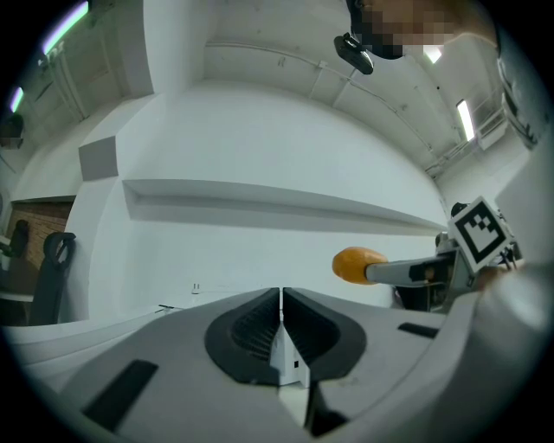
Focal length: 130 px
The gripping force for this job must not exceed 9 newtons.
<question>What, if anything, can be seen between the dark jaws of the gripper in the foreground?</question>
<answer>A pale, pointed piece, possibly part of the gripper</answer>
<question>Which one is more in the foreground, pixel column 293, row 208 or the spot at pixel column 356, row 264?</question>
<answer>spot at pixel column 356, row 264</answer>
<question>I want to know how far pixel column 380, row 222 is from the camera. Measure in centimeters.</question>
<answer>92.6</answer>
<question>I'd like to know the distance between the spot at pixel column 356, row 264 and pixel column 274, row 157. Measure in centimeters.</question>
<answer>64.0</answer>
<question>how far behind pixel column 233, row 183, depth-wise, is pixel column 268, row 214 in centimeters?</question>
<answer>15.6</answer>
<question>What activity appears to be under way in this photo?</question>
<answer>Apparently a handling task using gripper devices</answer>
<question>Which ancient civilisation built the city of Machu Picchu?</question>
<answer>The Inca civilisation</answer>
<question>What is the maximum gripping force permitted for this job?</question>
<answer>9 newtons</answer>
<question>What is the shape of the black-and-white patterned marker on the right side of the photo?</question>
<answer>The marker is square.</answer>
